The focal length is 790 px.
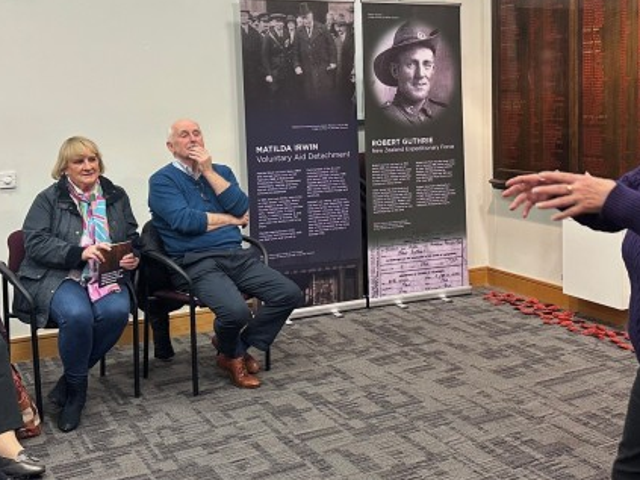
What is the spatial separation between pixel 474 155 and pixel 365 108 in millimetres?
1064

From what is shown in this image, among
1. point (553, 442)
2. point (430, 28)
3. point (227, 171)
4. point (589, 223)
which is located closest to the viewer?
point (589, 223)

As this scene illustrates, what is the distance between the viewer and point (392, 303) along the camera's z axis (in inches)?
213

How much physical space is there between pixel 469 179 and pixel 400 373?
6.78 ft

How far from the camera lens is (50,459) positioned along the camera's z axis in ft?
10.9

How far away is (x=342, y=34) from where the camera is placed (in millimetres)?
5007

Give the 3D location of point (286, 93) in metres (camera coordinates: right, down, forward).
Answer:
(-0.21, -0.92, 4.90)

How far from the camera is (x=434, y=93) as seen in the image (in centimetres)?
529

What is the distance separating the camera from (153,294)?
4.12 m

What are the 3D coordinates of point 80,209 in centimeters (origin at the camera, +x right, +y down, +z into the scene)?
(-114, -15, 384)

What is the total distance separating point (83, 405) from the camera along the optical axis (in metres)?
3.70

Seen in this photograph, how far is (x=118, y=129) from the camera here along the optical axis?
4.77 m

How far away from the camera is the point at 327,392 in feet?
12.8

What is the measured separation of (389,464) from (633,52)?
2.81 meters

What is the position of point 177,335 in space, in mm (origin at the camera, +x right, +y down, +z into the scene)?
(-879, 584, 5049)

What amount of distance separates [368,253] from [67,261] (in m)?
2.17

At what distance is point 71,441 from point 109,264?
2.60 ft

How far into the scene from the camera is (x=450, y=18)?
17.3 ft

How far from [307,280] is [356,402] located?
1.47 m

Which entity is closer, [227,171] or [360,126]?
[227,171]

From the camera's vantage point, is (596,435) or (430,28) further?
(430,28)

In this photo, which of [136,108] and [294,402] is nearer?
[294,402]

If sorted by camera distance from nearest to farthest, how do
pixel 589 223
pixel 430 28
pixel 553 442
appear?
pixel 589 223 → pixel 553 442 → pixel 430 28
